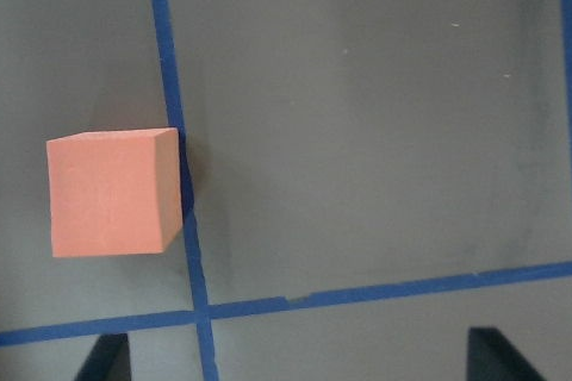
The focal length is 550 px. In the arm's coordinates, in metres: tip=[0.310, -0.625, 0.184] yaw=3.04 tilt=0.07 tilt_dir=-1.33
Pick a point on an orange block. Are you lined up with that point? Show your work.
Orange block: at (114, 179)
Where the gripper would land: (283, 226)
Error right in the image ≈ -0.087 m
Error up in the image ≈ 0.037 m
Image right, in the arm's axes = (cos(yaw), sin(yaw)) = (cos(3.04), sin(3.04)) = (-0.995, 0.101)
Image up, in the arm's axes = (-sin(yaw), cos(yaw)) = (-0.101, -0.995)
Move = error right · image right + error up · image up = -0.087 · (-0.995, 0.101) + 0.037 · (-0.101, -0.995) = (0.083, -0.046) m
New position = tip + move = (0.310, -0.625) + (0.083, -0.046) = (0.393, -0.671) m
Length of the move = √(0.083² + (-0.046)²) = 0.095 m
Lined up (within 0.02 m)? 0.095 ≥ 0.02, so no
